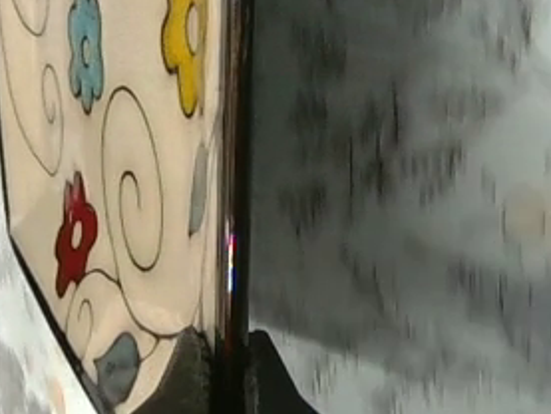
(1) Does the spot at <12, 373> lie farther from the camera than the spot at <426, 297>?
Solution: Yes
(2) What is the depth separation between the spot at <311, 144> and the spot at <18, 118>, the farther of the two? [millimetres]
Solution: Approximately 88 mm
(3) What is the Euclidean distance between the spot at <12, 373> and the spot at <18, 118>? [millimetres]
Solution: Approximately 143 mm
(4) distance the spot at <311, 144> and the spot at <355, 307>
[millimetres]
Solution: Approximately 41 mm
(5) The spot at <361, 4> to the spot at <365, 215>, how far? [millimetres]
Solution: Approximately 47 mm
(6) I'd like the distance from the camera to the spot at <355, 307>. [millimetres]
Solution: Approximately 190 mm
